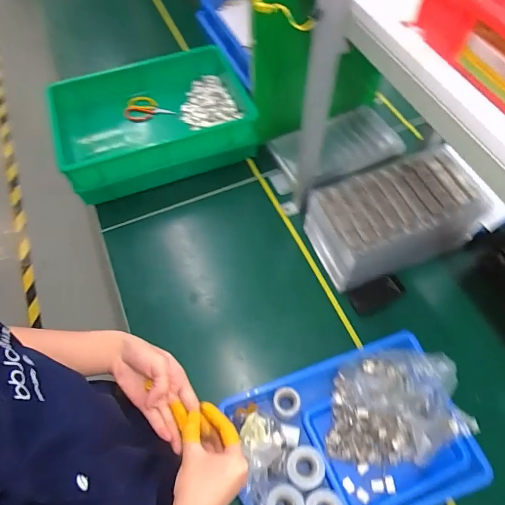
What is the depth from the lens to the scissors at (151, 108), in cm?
99.4
